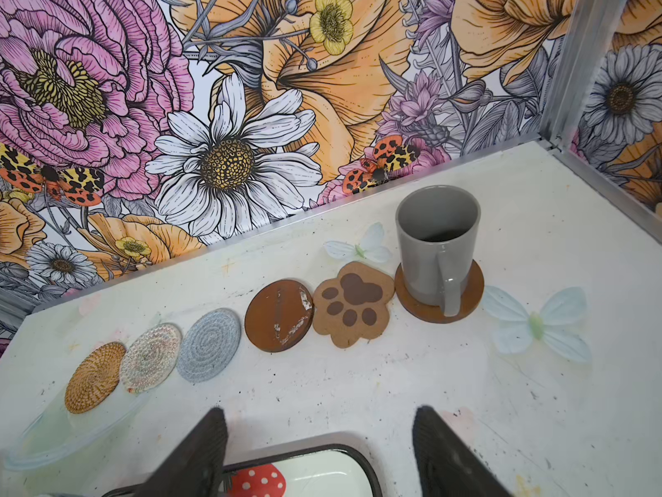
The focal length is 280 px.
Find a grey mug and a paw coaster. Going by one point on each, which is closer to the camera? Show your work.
Grey mug: pixel (439, 214), depth ≈ 32.2 cm
Paw coaster: pixel (350, 299), depth ≈ 39.9 cm
Depths: 32.2 < 39.9
Answer: grey mug
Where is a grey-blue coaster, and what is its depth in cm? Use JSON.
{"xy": [209, 344], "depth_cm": 42.9}
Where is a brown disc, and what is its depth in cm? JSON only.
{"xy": [94, 380], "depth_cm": 46.1}
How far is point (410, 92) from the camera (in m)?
0.444
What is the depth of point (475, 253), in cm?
38.9
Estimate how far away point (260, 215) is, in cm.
58.0
